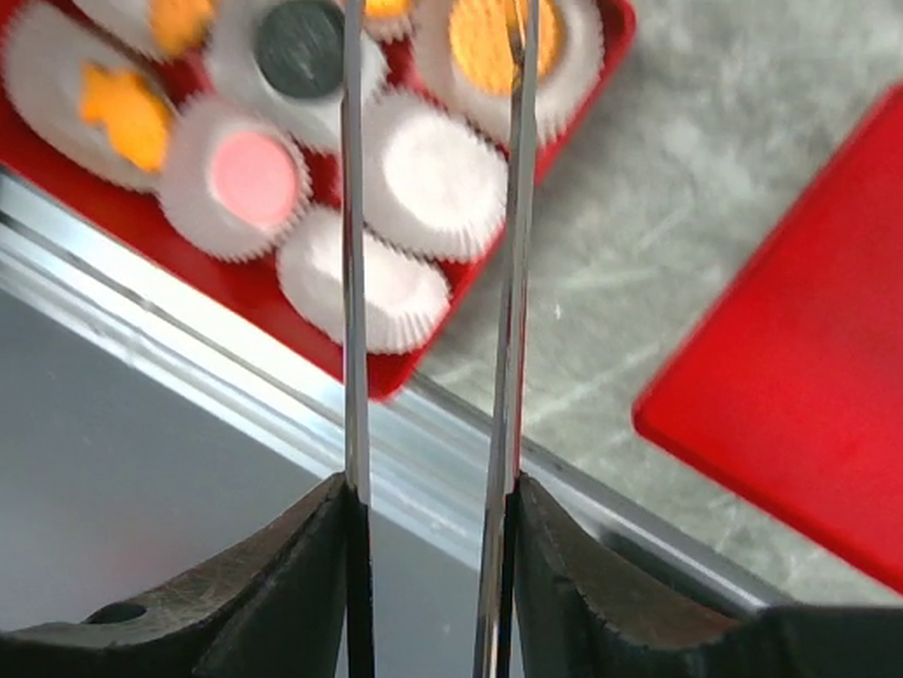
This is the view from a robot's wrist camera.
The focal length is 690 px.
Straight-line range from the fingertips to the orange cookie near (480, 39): 23.1 cm.
